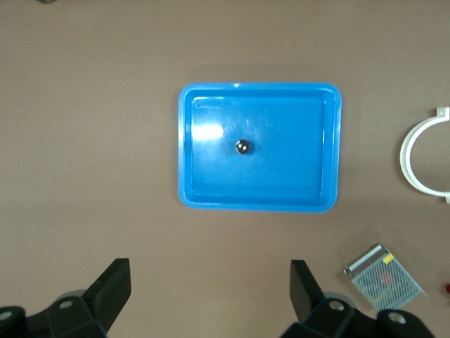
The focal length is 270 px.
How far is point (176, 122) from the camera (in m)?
0.603
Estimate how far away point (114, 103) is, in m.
0.610
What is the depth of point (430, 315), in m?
0.598
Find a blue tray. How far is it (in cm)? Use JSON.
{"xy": [285, 172], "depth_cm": 59.4}
